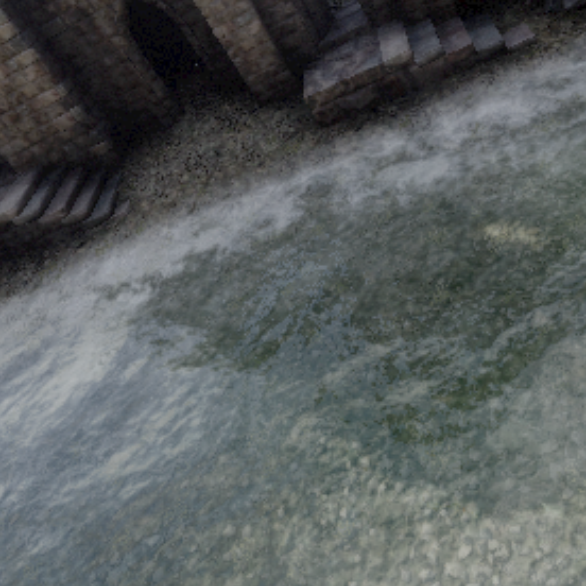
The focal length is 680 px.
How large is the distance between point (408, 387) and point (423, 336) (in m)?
1.09

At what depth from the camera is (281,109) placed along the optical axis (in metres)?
19.0

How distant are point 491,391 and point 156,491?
613cm

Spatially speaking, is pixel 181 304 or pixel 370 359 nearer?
pixel 370 359

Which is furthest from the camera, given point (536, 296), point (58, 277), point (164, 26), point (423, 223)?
point (164, 26)

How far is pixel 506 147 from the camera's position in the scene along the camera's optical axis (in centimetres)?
1439

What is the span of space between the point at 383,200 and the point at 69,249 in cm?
937

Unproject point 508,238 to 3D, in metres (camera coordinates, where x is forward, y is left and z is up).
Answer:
(12.80, -4.16, 1.08)

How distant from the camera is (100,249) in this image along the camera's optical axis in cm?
1878

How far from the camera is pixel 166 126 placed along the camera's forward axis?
21224 mm

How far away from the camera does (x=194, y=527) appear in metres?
12.1

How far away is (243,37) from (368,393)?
10.9 metres

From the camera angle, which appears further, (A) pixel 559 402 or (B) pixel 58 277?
(B) pixel 58 277

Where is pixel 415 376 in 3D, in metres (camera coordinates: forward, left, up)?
(11.82, -2.09, -1.31)

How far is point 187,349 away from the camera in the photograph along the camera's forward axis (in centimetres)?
1523

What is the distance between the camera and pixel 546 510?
9358mm

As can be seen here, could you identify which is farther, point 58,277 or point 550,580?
point 58,277

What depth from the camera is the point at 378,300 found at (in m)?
13.4

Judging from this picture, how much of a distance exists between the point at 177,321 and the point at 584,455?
9364mm

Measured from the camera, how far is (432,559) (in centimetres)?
971

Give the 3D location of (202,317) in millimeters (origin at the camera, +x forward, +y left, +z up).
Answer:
(15659, 1941, -400)

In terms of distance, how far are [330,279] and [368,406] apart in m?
3.35

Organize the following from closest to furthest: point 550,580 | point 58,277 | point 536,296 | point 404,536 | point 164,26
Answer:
point 550,580 < point 404,536 < point 536,296 < point 58,277 < point 164,26
